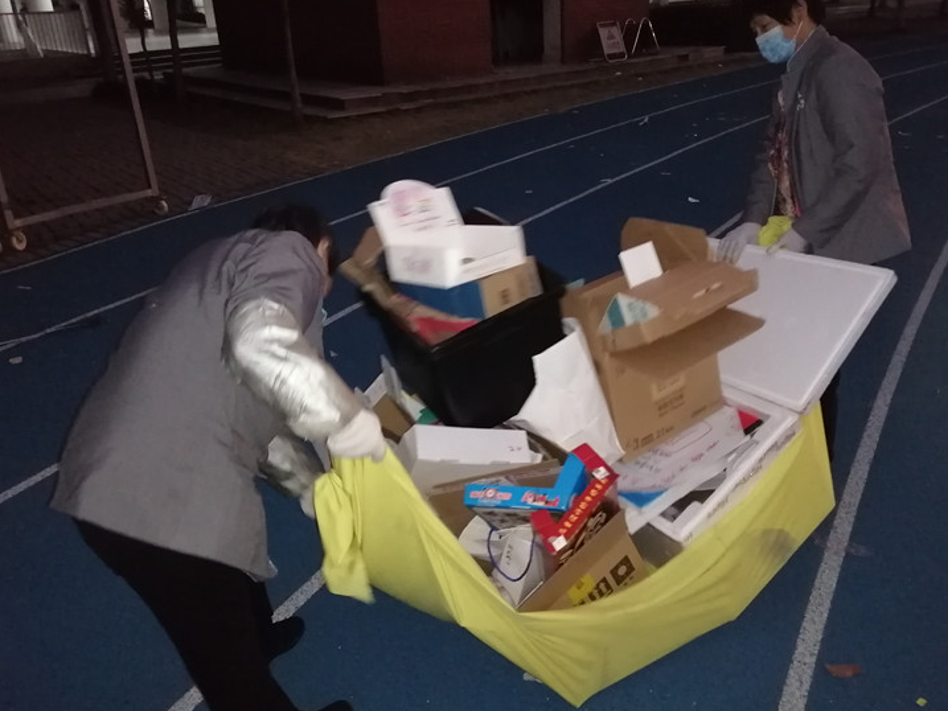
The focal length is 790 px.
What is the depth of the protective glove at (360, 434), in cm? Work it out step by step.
Edges: (325, 443), (387, 443)
Physical size ≈ 13.0 cm
Apparent size = 387 - 325 = 62 px
Distance from the camera = focal length * physical size / apparent size = 790 * 13.0 / 62 = 165.6 cm
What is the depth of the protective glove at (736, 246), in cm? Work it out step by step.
Edges: (755, 223), (719, 260)
Physical size ≈ 15.1 cm
Apparent size = sqrt((755 - 719)^2 + (260 - 223)^2) = 52 px
Distance from the camera = focal length * physical size / apparent size = 790 * 15.1 / 52 = 229.4 cm
